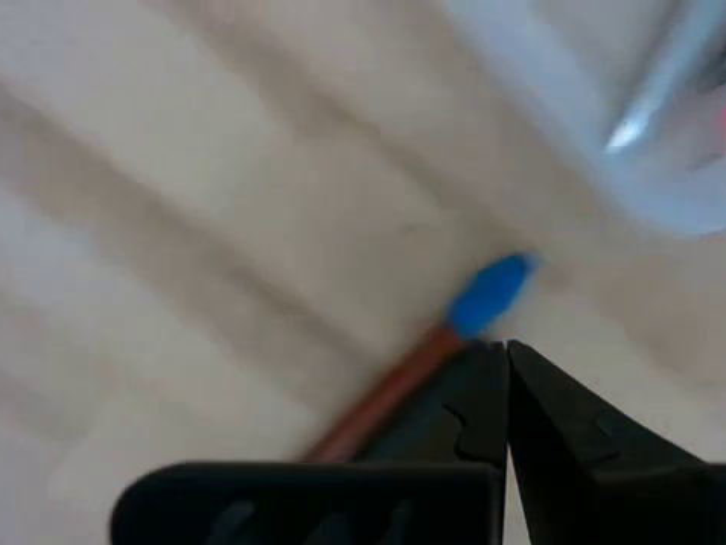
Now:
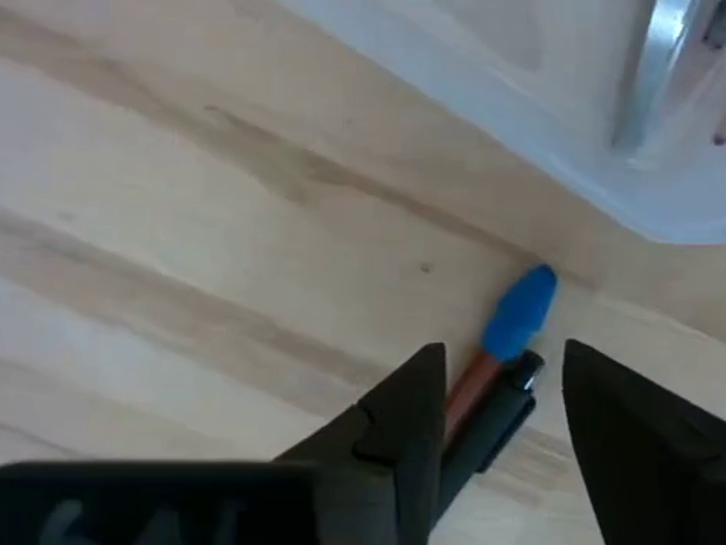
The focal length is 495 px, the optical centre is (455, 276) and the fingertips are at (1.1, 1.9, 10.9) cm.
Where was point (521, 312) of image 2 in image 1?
[490, 295]
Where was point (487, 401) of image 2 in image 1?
[437, 379]
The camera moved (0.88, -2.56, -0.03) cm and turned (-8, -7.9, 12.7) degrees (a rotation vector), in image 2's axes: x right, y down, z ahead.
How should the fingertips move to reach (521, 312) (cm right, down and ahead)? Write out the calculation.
Match in image 1: (490, 295)
Lens distortion: small
Corrected for the turn = (490, 295) rotated by (8, 7.9, -12.7) degrees = (555, 210)
Disparity in y = 210 − 312 = -102 px
Pixels from centre = 210 − 276 = -66 px
Depth = (focal length × move down − pixels from centre × move ahead) ÷ disparity = (495 × (-2.56) − (-66) × (-0.03)) ÷ (-102) = (-1267.2 − 1.98) ÷ (-102) = -1269.18 ÷ (-102) = 12.4 cm
Right of the camera = (x − centre x) × depth ÷ focal length = (521 − 455) × 12.4 ÷ 495 = 1.7 cm
Down from the camera = (y − centre y) × depth ÷ focal length = (312 − 276) × 12.4 ÷ 495 = 0.9 cm
Offset = (right, down, depth) − fingertips = (1.7, 0.9, 12.4) − (1.1, 1.9, 10.9) = (0.6, -1.0, 1.5) cm
Is that point where the fingertips would close? no
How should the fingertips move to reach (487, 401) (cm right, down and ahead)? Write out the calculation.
Match in image 1: (437, 379)
Lens distortion: small
Corrected for the turn = (437, 379) rotated by (8, 7.9, -12.7) degrees = (520, 303)
Disparity in y = 303 − 401 = -98 px
Pixels from centre = 303 − 276 = 27 px
Depth = (focal length × move down − pixels from centre × move ahead) ÷ disparity = (495 × (-2.56) − 27 × (-0.03)) ÷ (-98) = (-1267.2 − (-0.81)) ÷ (-98) = -1266.39 ÷ (-98) = 12.9 cm
Right of the camera = (x − centre x) × depth ÷ focal length = (487 − 455) × 12.9 ÷ 495 = 0.8 cm
Down from the camera = (y − centre y) × depth ÷ focal length = (401 − 276) × 12.9 ÷ 495 = 3.3 cm
Offset = (right, down, depth) − fingertips = (0.8, 3.3, 12.9) − (1.1, 1.9, 10.9) = (-0.3, 1.4, 2.0) cm
Is that point where the fingertips would close? no
